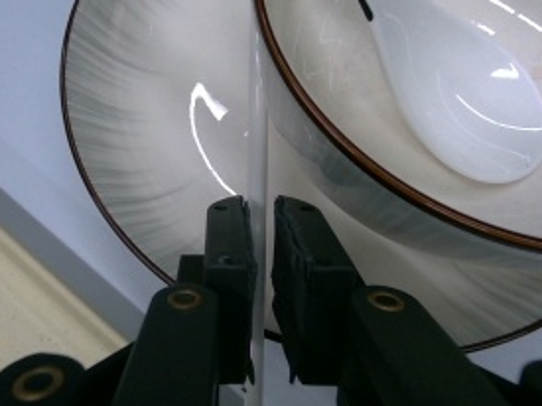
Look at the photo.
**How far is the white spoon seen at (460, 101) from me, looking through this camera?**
6.2 inches

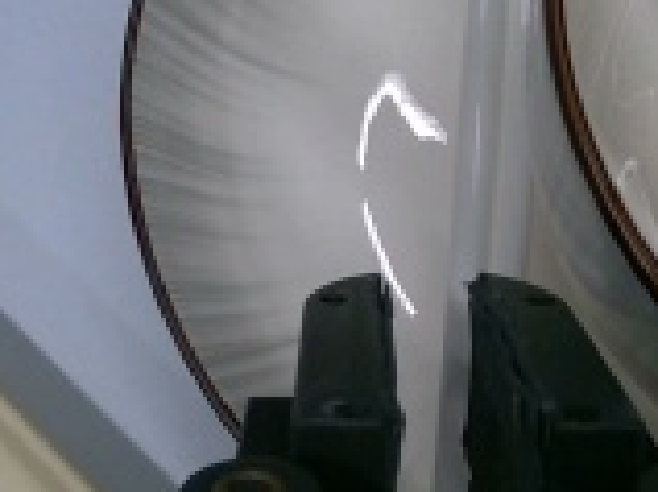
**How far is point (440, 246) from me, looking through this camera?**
6.0 inches

